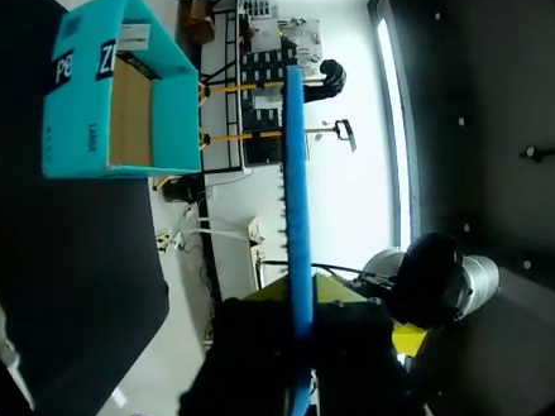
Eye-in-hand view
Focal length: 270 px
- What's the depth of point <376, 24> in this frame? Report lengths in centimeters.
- Approx. 288.1 centimeters.
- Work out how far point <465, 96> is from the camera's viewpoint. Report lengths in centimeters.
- Approx. 243.2 centimeters.
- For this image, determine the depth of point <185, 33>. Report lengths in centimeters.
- Approx. 252.3 centimeters.
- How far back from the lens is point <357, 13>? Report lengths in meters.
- Approx. 2.925 meters.
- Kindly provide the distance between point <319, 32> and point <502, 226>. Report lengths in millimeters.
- Approx. 3334 millimeters.
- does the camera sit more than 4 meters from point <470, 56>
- No.
